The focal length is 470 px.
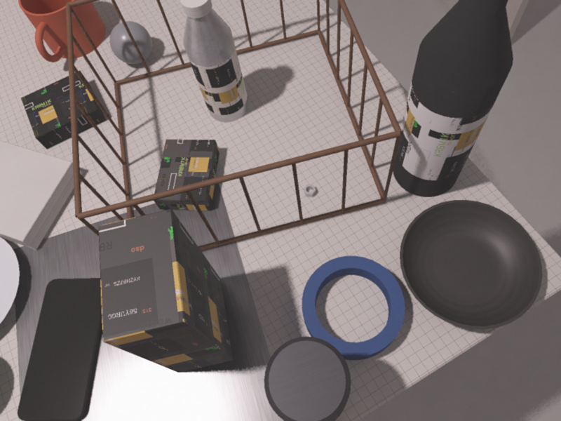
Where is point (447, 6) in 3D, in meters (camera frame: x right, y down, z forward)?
(0.594, -0.727, 1.670)

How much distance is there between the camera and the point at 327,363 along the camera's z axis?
356 millimetres

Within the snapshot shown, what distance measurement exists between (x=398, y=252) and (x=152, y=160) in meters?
0.326

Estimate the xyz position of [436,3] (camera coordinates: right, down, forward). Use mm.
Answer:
(561, -745, 1683)

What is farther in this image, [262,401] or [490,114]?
[490,114]

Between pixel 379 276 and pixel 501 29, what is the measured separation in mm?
251

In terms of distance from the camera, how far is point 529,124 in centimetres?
142.8

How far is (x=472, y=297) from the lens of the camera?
483mm

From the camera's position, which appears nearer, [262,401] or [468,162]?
[262,401]

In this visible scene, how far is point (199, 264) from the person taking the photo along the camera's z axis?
0.422 meters

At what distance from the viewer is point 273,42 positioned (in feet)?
2.165

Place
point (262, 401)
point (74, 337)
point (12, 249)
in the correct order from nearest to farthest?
point (262, 401) → point (74, 337) → point (12, 249)

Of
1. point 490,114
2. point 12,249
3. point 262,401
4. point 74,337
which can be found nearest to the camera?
point 262,401

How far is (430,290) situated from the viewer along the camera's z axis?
1.600 feet

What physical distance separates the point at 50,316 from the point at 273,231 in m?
0.262

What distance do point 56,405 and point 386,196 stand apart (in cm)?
41.0

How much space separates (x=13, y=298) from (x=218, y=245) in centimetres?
23.2

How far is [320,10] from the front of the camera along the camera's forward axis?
688 millimetres

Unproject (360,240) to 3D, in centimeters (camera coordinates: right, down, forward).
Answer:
(9.0, 3.4, 52.6)

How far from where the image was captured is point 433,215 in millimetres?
509

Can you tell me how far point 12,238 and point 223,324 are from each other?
0.272 meters

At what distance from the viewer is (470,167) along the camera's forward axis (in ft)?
1.812
